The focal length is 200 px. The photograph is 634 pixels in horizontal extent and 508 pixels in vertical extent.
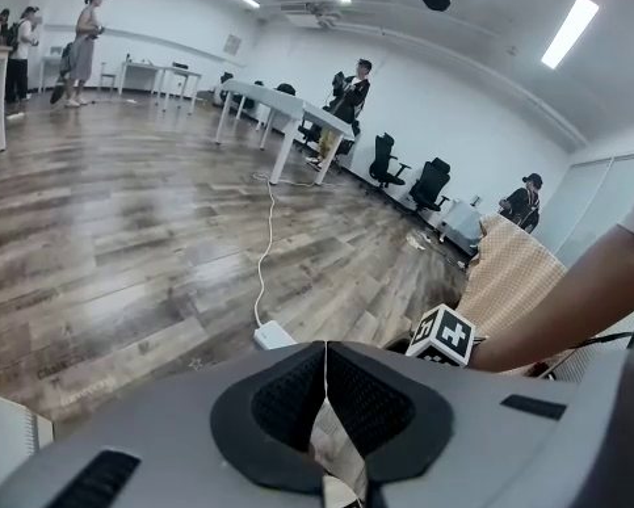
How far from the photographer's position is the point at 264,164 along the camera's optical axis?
2.149 metres

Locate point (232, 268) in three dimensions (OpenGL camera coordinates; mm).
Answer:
(-359, -64, -812)

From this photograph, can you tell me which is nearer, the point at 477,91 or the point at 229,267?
the point at 229,267

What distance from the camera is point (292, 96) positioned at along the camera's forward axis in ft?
4.330

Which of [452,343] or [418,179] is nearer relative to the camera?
[452,343]

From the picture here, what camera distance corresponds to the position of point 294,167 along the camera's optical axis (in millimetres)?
2590

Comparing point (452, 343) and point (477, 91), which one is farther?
point (477, 91)

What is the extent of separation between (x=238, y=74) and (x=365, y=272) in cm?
795.9

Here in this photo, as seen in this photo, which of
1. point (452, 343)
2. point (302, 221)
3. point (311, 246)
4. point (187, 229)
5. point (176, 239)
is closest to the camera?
point (452, 343)

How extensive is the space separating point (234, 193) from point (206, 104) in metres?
6.224

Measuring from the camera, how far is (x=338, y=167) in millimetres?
3984

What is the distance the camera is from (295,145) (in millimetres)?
4203

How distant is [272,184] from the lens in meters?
1.753

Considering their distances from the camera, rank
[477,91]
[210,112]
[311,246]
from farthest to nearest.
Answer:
[210,112] > [477,91] > [311,246]

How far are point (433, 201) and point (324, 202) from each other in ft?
7.524

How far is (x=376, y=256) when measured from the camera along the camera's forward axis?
59.14 inches

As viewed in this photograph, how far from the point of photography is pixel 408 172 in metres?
3.372

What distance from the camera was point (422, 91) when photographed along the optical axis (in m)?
2.783

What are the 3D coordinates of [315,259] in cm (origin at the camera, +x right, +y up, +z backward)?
(-0.8, -3.1, -113.2)

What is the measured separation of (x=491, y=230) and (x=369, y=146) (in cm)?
343.2

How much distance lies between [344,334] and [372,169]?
10.522 feet

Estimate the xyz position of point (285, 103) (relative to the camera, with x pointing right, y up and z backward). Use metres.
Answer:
(-0.270, 1.241, -1.368)

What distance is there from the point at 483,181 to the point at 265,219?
367.2 cm
